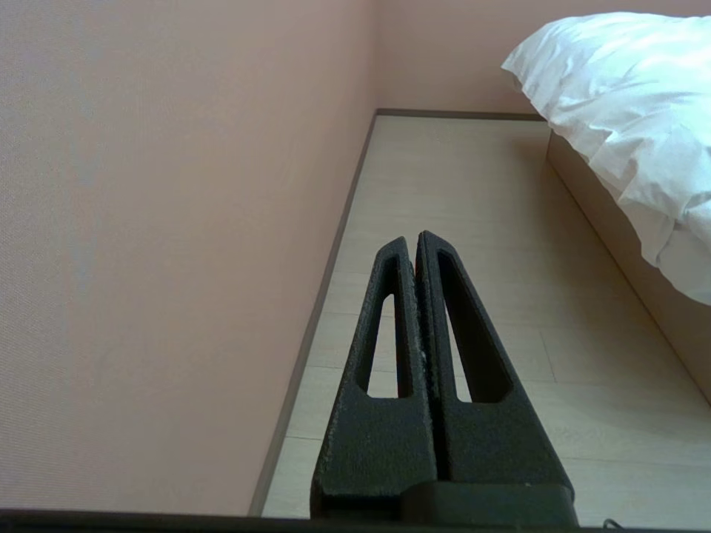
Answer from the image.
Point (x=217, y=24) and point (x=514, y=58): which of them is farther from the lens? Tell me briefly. It's point (x=514, y=58).
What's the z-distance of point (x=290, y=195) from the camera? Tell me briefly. 0.90 m or so.
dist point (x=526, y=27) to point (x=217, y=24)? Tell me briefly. Around 2.50 m.
